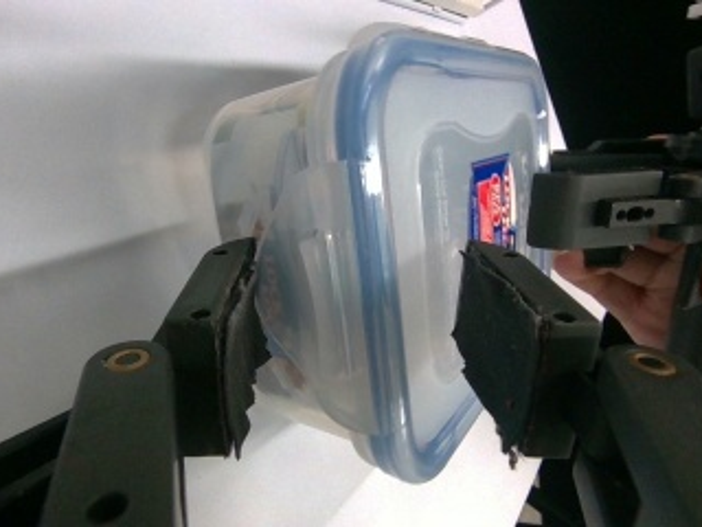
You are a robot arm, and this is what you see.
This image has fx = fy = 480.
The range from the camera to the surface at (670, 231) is 15.5 centimeters.
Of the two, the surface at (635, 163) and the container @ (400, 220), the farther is the surface at (635, 163).
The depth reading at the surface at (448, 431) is 10.0 centimeters.
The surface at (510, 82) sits 13.8 centimeters from the camera.
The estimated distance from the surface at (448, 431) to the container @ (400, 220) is 4.6 centimeters.
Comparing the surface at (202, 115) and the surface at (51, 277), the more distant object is the surface at (202, 115).
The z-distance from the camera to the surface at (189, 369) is 7.0 centimeters.
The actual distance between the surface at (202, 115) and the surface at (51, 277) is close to 6.5 centimeters.
